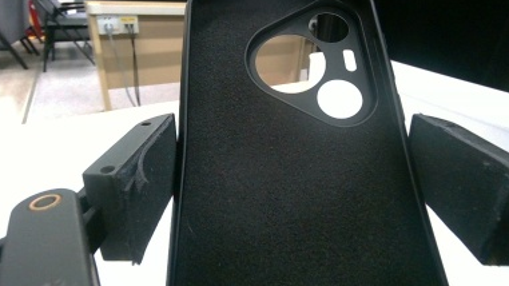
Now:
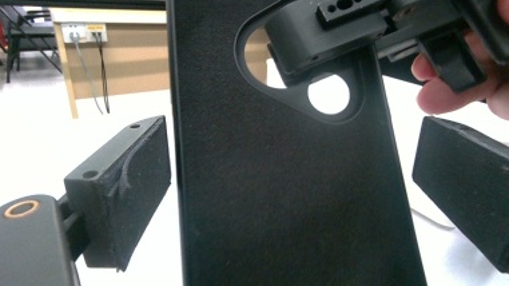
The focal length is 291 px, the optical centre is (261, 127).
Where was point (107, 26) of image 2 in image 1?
[139, 17]
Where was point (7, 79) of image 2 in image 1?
[43, 68]
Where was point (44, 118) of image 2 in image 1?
[78, 106]
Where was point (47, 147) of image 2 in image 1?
[101, 137]
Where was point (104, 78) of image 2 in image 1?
[136, 68]
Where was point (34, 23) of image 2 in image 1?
[67, 15]
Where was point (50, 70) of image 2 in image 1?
[81, 60]
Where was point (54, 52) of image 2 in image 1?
[86, 43]
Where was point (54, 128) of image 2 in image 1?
[102, 118]
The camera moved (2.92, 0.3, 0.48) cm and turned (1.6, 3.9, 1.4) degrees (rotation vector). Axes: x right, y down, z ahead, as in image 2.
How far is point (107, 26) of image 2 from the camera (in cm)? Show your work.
In image 1: (139, 17)
Lens distortion: small
Without the rotation = (139, 17) rotated by (-1.6, -3.9, -1.4) degrees = (114, 26)
Disparity in x = 114 - 107 = 7 px, too small to triangulate
Depth: about 129.0 cm
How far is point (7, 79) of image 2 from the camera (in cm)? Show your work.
In image 1: (43, 68)
Lens distortion: small
Without the rotation = (43, 68) rotated by (-1.6, -3.9, -1.4) degrees = (10, 79)
Disparity in x = 10 - 7 = 3 px, too small to triangulate
Depth: about 241.5 cm
